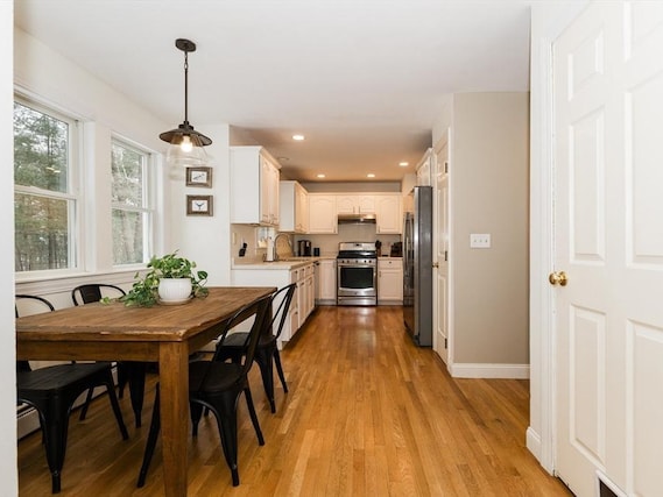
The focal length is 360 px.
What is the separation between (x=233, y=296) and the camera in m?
2.47

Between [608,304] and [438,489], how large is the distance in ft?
3.49

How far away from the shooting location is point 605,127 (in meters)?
1.28

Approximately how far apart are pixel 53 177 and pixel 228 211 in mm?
1536

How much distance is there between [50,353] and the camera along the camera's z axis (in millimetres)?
1528

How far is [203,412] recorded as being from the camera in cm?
229

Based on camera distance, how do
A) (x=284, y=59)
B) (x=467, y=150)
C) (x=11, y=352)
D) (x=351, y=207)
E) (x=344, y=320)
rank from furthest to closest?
(x=351, y=207), (x=344, y=320), (x=467, y=150), (x=284, y=59), (x=11, y=352)

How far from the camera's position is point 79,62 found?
2.61 meters

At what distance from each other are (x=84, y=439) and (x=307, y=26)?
2730mm

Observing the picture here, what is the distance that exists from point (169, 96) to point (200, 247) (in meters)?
1.49

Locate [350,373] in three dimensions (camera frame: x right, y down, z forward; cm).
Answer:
(17, 108, 309)

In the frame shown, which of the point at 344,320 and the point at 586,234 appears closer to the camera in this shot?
the point at 586,234

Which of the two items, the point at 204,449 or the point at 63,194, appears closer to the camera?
the point at 204,449

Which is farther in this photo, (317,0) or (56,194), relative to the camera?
(56,194)

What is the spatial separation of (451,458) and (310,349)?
2195mm

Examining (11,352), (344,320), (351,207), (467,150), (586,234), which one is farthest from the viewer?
(351,207)

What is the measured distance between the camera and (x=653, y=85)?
3.46 ft

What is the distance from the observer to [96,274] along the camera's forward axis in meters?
2.82

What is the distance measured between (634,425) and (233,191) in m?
3.74

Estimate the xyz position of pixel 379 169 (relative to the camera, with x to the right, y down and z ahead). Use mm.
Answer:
(803, -1319, 5943)

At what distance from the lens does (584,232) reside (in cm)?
142

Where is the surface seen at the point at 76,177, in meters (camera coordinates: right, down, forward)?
(-1.91, -0.53, 2.78)

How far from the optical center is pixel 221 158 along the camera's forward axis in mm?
3889
